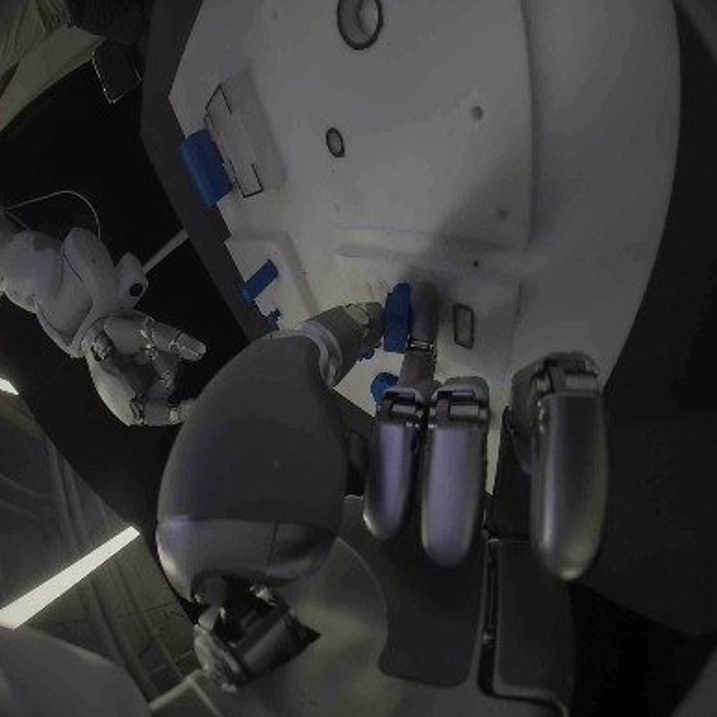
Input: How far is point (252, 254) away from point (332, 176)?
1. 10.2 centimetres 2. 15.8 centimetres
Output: 2.
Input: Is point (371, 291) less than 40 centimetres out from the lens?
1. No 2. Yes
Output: 2.
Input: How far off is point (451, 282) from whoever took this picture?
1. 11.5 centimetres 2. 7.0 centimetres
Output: 1.
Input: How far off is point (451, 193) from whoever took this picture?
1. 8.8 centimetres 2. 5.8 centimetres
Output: 1.
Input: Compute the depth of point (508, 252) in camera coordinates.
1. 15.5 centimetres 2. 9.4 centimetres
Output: 2.
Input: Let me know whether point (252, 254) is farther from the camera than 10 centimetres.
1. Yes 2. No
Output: 1.
